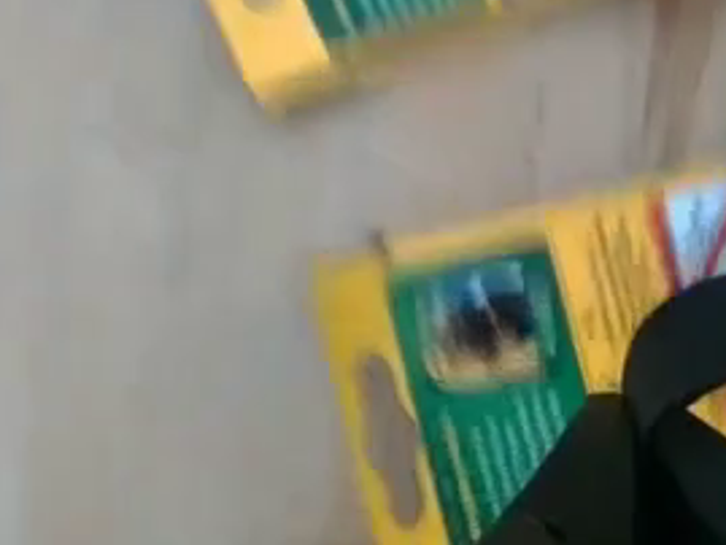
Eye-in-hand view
Measured in 3D, the distance from the crayon boxes near [489, 362] to pixel [565, 130] is 5.2 cm.
Along the camera's viewing axis, the crayon boxes near [489, 362] is 16.6 cm out.
The depth of pixel [346, 244] is 18.2 cm.
The camera sees pixel [149, 400] at a depth of 18.2 cm.
The range from the camera to pixel [565, 130] is 18.0 cm.
The vector from pixel [236, 125] to pixel [346, 244] has a length of 3.3 cm.
The segment joining pixel [149, 400] and pixel [203, 66] has a length of 6.7 cm.
